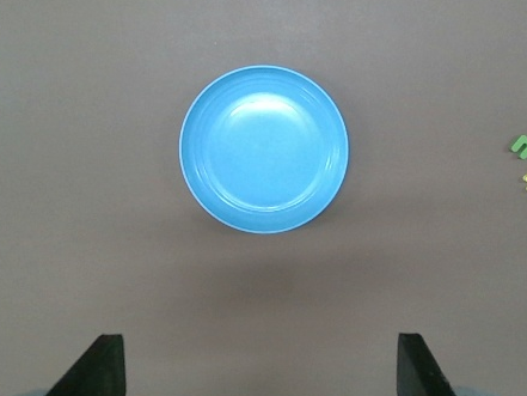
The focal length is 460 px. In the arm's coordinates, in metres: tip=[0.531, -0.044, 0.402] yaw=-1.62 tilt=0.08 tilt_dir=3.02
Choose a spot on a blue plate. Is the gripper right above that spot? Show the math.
Blue plate: at (264, 148)
Spot straight below the gripper: (285, 165)
Offset right in the image ≈ -0.024 m
Offset up in the image ≈ 0.020 m
Image right, in the arm's axes = (cos(yaw), sin(yaw)) = (cos(-1.62), sin(-1.62)) = (-0.049, -0.999)
Image up, in the arm's axes = (-sin(yaw), cos(yaw)) = (0.999, -0.049)
Move = offset right · image right + offset up · image up = -0.024 · (-0.049, -0.999) + 0.020 · (0.999, -0.049) = (0.021, 0.023) m
Target = tip + move = (0.531, -0.044) + (0.021, 0.023) = (0.552, -0.021) m
Distance to move = √(0.021² + 0.023²) = 0.031 m
Lined up (within 0.02 m)? 0.031 ≥ 0.02, so no
